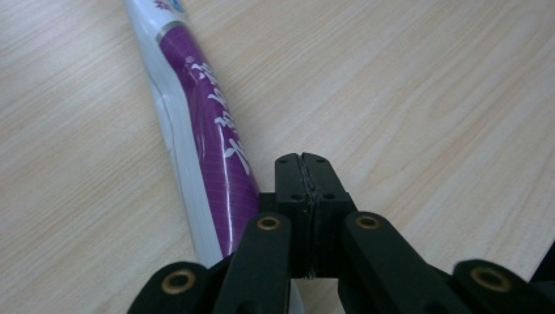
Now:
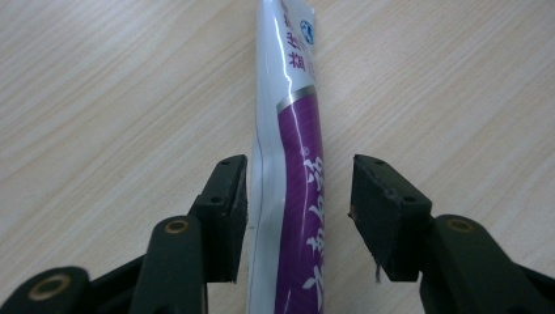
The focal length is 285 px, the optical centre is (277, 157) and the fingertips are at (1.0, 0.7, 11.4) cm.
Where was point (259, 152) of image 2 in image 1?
[156, 88]
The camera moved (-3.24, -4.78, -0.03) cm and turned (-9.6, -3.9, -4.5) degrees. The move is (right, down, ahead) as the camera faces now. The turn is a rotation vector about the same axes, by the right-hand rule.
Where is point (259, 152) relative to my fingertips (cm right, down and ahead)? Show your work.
In image 1: (156, 88)
Lens distortion: small
Without the rotation = (156, 88) rotated by (9.6, 3.9, 4.5) degrees = (180, 28)
Disparity in y = 28 - 152 = -124 px
Pixels from centre = 28 - 157 = -129 px
Depth = (focal length * move down - pixels from centre * move ahead) / disparity = (285 * (-4.78) - (-129) * (-0.03)) / (-124) = (-1362.3 - 3.87) / (-124) = -1366.17 / (-124) = 11.0 cm
Right of the camera = (x - centre x) * depth / focal length = (259 - 277) * 11.0 / 285 = -0.7 cm
Down from the camera = (y - centre y) * depth / focal length = (152 - 157) * 11.0 / 285 = -0.2 cm
From the fingertips = (right, down, depth) - fingertips = (-0.7, -0.2, 11.0) - (1.0, 0.7, 11.4) = (-1.7, -0.9, -0.4) cm
Between the fingers? yes
